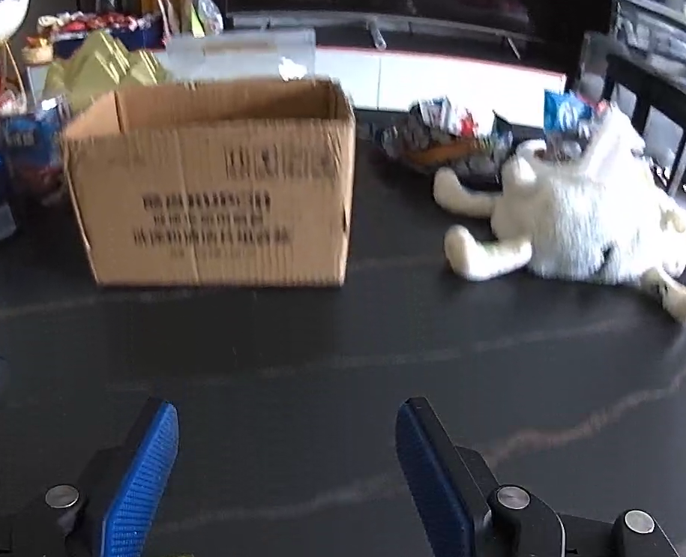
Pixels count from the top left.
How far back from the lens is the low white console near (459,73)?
1391 mm
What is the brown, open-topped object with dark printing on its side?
A cardboard box
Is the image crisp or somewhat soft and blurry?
Somewhat soft and blurry
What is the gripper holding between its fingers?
Nothing
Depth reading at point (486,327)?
394 mm
